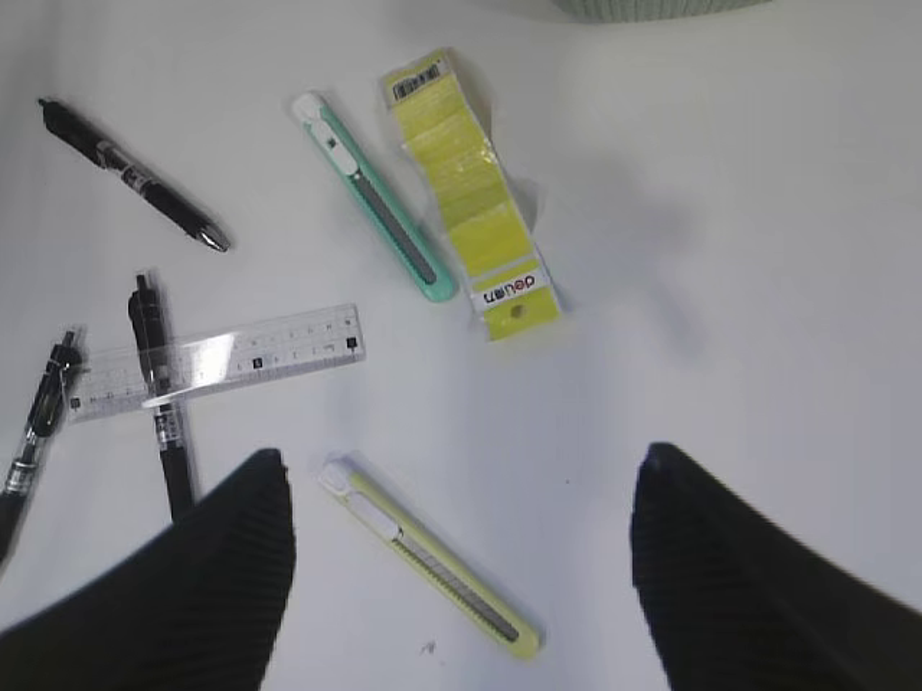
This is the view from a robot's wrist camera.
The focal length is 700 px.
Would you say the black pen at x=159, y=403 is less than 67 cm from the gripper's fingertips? Yes.
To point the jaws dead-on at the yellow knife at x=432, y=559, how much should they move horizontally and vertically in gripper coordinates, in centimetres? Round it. Left by 1 cm / down by 17 cm.
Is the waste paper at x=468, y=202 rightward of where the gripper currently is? Yes.
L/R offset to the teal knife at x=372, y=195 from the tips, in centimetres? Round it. Left by 4 cm.
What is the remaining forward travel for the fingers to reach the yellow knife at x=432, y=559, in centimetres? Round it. 16 cm.
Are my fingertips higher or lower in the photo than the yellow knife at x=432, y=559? Higher.
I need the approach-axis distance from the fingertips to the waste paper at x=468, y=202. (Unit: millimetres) 230 mm.
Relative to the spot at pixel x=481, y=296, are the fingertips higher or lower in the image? Lower.
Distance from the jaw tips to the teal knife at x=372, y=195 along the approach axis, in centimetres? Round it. 25 cm.
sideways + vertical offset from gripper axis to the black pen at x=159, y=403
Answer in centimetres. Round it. Left by 15 cm / down by 12 cm.
